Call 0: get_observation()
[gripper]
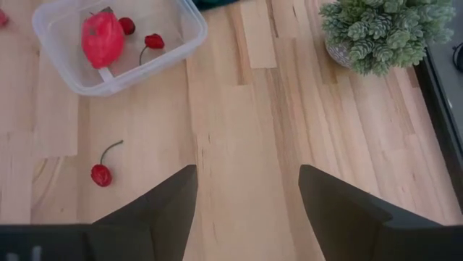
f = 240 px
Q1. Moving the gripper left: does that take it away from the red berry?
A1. no

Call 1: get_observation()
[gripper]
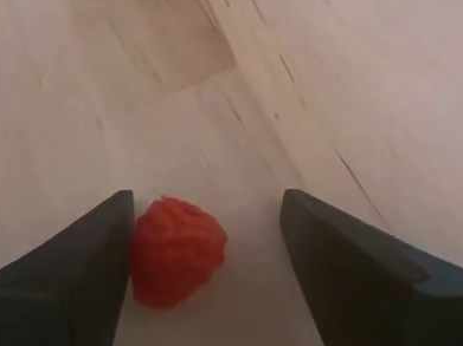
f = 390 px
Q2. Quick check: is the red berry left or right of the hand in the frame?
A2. left

